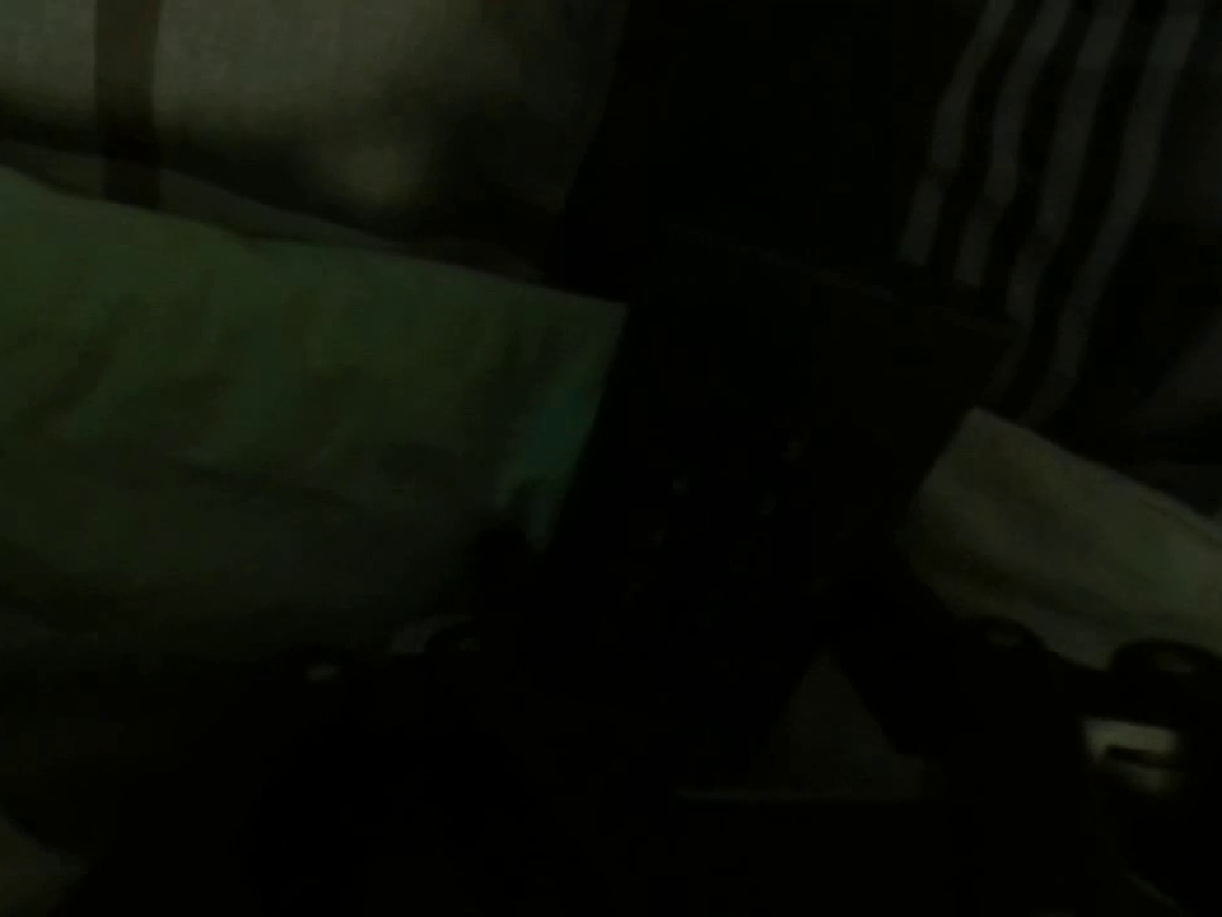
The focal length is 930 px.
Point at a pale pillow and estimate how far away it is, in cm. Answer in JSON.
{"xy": [199, 355], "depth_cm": 15.0}
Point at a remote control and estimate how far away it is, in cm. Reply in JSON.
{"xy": [774, 409], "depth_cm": 12.5}
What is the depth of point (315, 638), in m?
0.17
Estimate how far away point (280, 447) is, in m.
0.16
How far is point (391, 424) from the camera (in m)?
0.16
